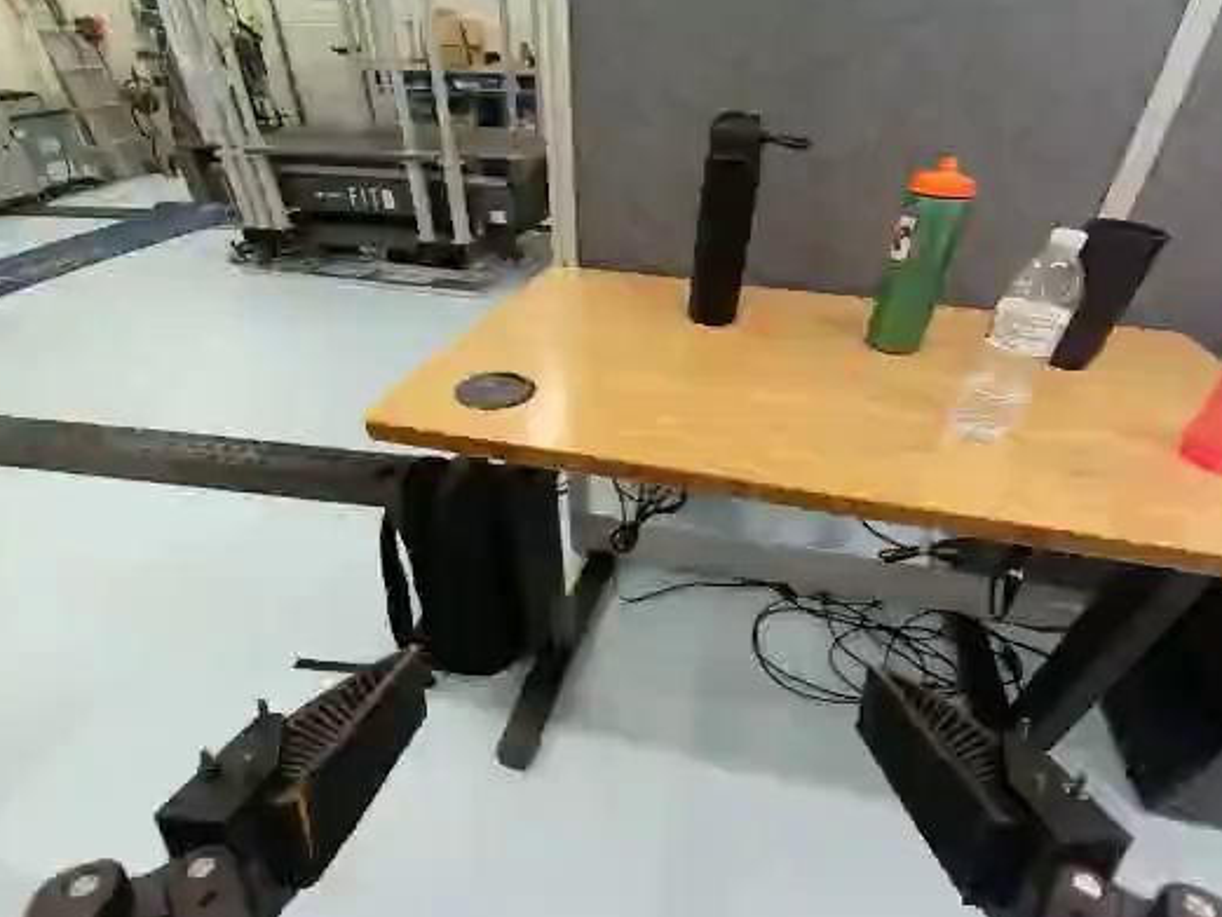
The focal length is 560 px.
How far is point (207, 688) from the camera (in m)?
1.148
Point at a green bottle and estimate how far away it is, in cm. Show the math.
Position in the image: (934, 209)
Edge pixels: (891, 245), (949, 264)
Apparent span = √((949 - 891)² + (264 - 245)²) = 61 px
True span ≈ 7.4 cm
Depth = focal length × true span / apparent span = 560 × 7.4 / 61 = 67.9 cm
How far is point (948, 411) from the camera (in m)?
0.656
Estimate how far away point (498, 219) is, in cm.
278.3
